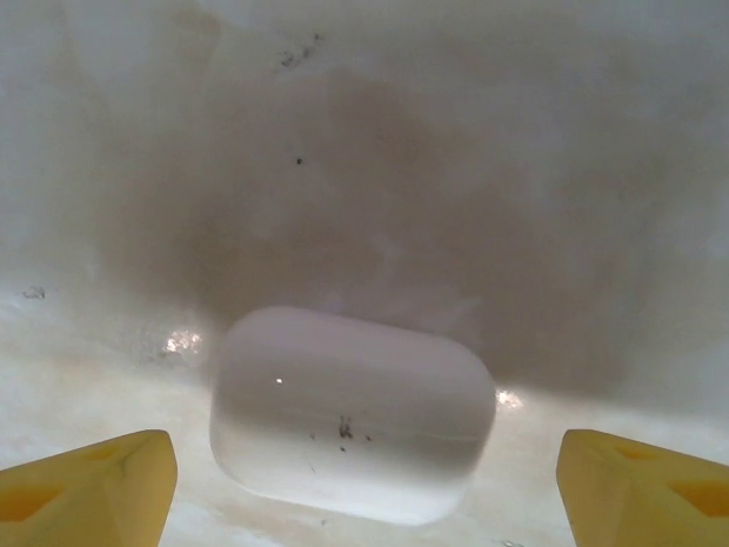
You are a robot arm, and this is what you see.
how far away is the spot at (259, 57) from the camera in this shot
A: 0.043 m
B: 0.198 m
C: 0.092 m
D: 0.020 m
Answer: C
Which lies at the greater depth: the spot at (401, 119) or the spot at (700, 502)?
A: the spot at (401, 119)
B: the spot at (700, 502)
Answer: A
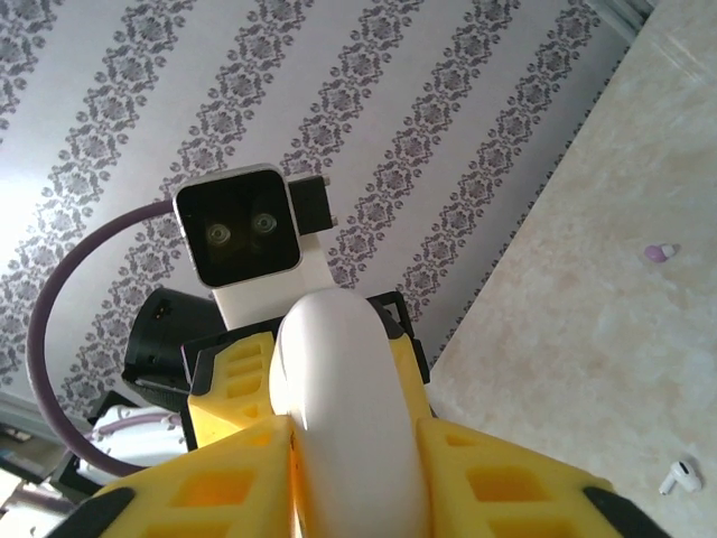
how far away is the spot at (678, 169) from the camera in this shot
A: 0.484 m
B: 1.918 m
C: 0.963 m
Answer: A
Which lies at the greater depth: the spot at (510, 248) or the spot at (678, 166)?
A: the spot at (510, 248)
B: the spot at (678, 166)
Answer: A
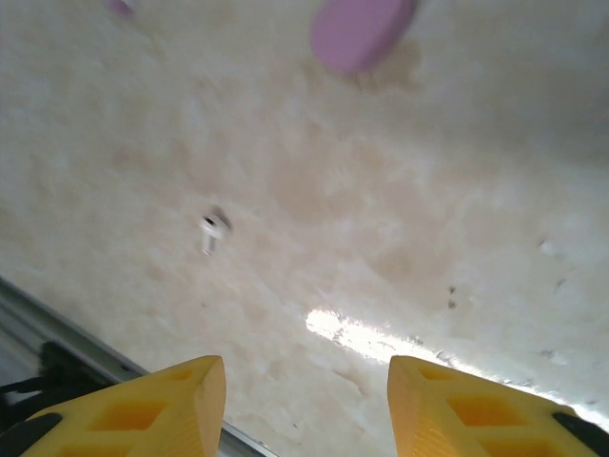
how far away is the spot at (470, 232) from the camera in this shot
A: 0.067 m
B: 0.199 m
C: 0.115 m
Answer: B
Which lies at the greater depth: the spot at (246, 337) or the spot at (572, 267)?
A: the spot at (572, 267)
B: the spot at (246, 337)
Answer: B
